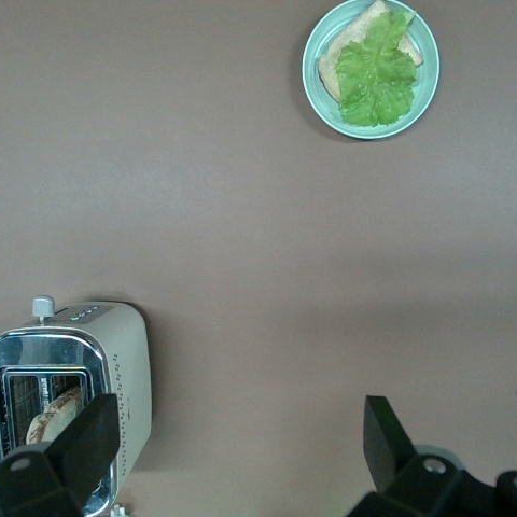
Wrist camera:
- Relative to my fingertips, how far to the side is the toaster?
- 208 mm left
